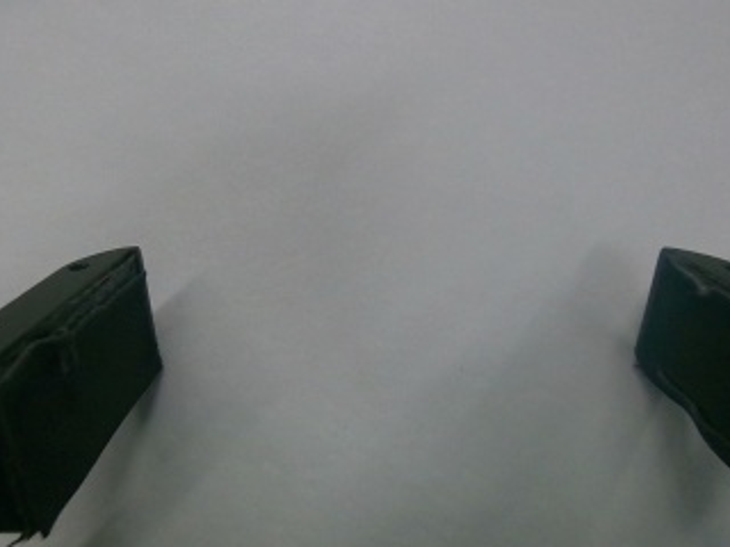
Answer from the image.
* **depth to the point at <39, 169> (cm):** 11.2
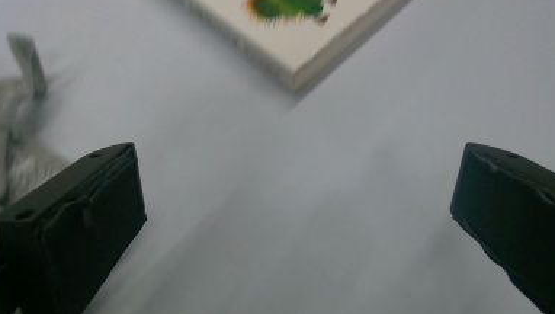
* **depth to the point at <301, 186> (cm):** 13.4
